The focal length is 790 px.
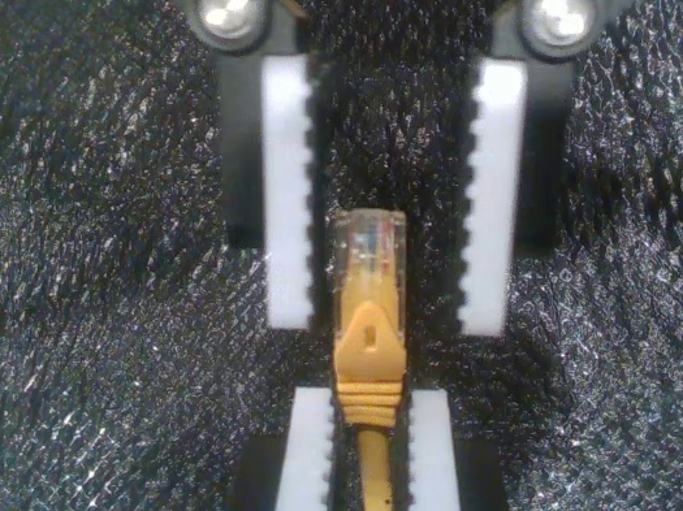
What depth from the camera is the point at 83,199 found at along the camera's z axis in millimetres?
392

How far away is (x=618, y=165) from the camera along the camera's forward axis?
355mm

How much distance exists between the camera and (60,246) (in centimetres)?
39.2

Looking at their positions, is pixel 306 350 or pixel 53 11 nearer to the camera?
pixel 306 350

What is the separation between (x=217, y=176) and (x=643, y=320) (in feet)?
0.68

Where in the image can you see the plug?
(368, 247)

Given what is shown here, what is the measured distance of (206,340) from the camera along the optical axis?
37.5 cm

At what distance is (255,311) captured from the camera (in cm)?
37.3

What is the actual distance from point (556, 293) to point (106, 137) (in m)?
0.23

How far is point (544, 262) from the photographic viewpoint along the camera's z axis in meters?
0.36

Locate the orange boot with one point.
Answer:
[368,345]

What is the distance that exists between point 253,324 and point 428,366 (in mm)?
84

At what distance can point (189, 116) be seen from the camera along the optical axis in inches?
15.24

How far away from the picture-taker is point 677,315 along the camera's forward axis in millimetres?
346

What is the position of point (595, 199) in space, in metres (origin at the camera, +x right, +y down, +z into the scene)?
(0.115, -0.025, 0.356)

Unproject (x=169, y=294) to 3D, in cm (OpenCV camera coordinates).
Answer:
(-8.1, 1.8, 38.0)

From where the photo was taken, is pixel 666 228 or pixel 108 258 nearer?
pixel 666 228

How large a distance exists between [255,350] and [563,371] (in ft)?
0.46
